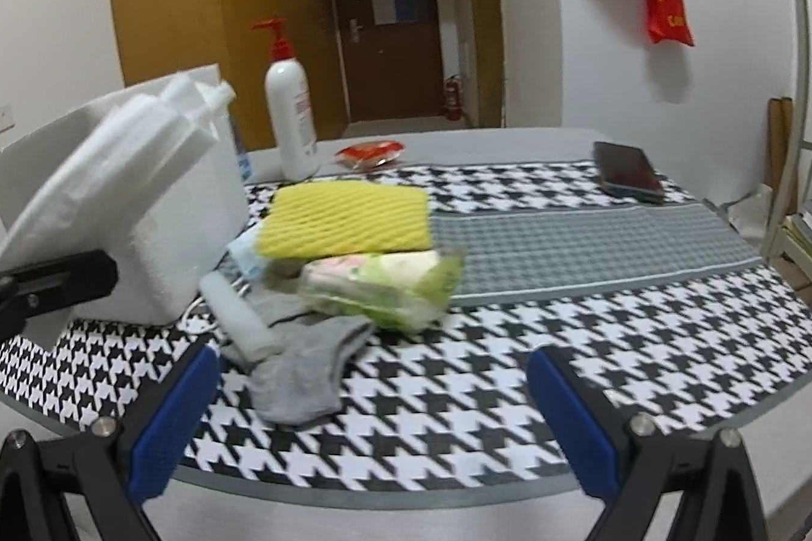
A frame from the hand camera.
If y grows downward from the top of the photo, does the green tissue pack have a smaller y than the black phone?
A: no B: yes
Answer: A
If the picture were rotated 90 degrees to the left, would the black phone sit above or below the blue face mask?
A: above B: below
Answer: A
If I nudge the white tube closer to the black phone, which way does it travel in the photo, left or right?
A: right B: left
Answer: A
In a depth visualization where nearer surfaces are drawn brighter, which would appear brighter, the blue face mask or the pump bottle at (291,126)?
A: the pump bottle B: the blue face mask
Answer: B
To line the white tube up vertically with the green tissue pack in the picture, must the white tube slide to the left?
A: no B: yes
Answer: A
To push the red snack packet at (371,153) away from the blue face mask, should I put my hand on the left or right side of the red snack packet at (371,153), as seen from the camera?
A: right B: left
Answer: B
